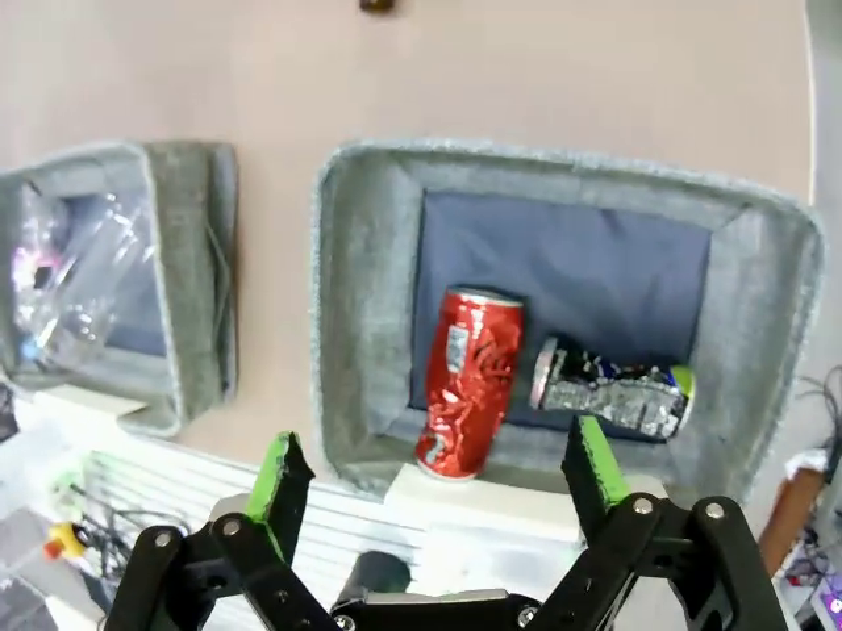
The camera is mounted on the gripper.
width of the red can @ (x=462, y=381) (millimetres)?
Answer:
roughly 57 mm
How far would I have to move to get from the silvery can @ (x=612, y=389) to the basket @ (x=355, y=289) in a straight line (millimetres)?
Answer:
roughly 178 mm
Tell me the distance between the camera and the basket. (in millimetres)
Answer:
roughly 315 mm
